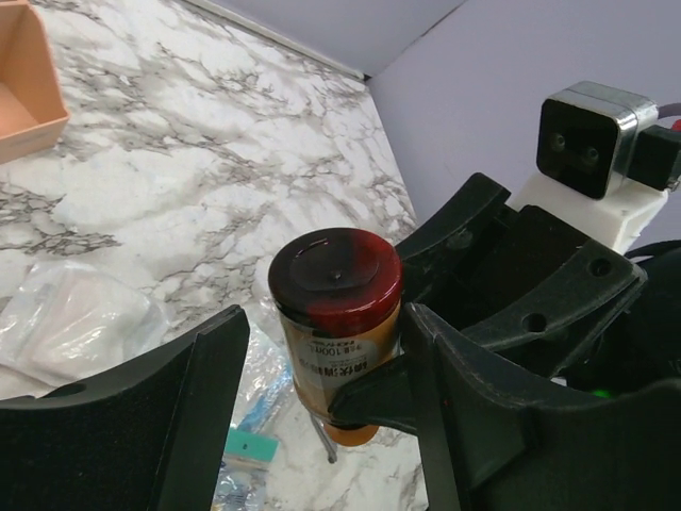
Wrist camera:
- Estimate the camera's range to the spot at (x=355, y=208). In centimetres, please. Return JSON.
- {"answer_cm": 65.7}
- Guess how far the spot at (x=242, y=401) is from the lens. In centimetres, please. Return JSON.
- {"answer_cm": 37.7}
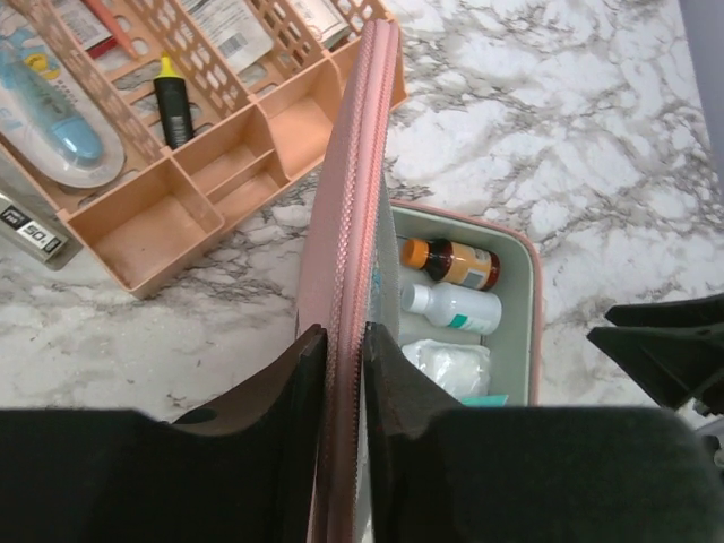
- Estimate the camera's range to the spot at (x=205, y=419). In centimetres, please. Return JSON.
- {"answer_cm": 7.1}
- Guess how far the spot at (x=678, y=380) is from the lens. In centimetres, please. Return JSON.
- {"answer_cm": 32.4}
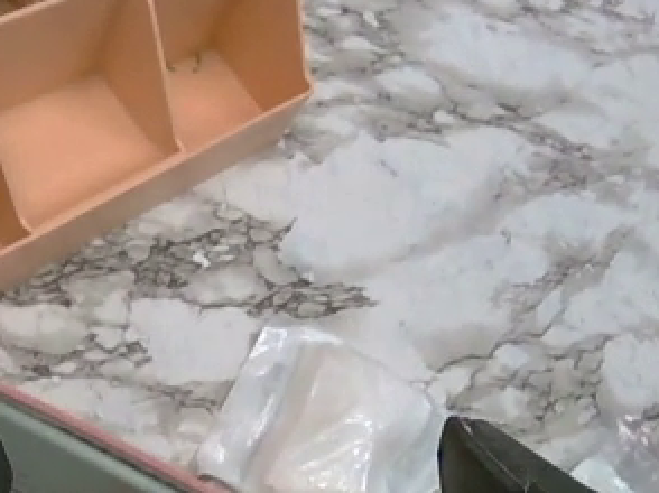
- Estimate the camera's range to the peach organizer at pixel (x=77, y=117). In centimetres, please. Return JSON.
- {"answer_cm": 38.3}
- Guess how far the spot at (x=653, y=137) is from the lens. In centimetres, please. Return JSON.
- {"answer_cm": 60.4}
